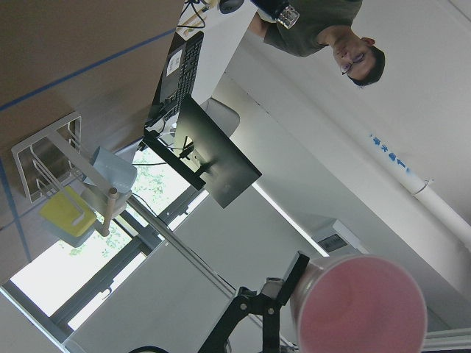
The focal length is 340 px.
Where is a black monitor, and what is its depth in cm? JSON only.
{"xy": [204, 157], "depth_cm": 114.9}
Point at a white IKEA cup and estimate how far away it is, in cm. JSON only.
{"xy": [113, 168], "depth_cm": 64.6}
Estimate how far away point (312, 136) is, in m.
2.409
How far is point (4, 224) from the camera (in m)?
0.756
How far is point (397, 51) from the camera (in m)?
2.296
